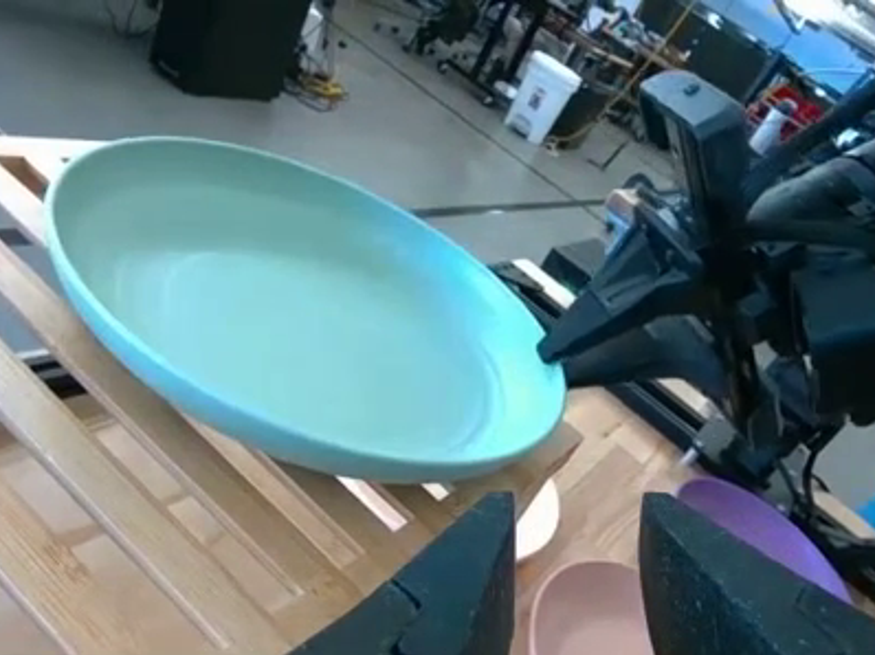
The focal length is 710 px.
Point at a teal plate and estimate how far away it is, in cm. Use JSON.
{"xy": [284, 304], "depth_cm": 28.5}
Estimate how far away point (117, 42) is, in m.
3.212
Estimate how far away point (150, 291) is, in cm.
24.2
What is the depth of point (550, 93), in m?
5.320
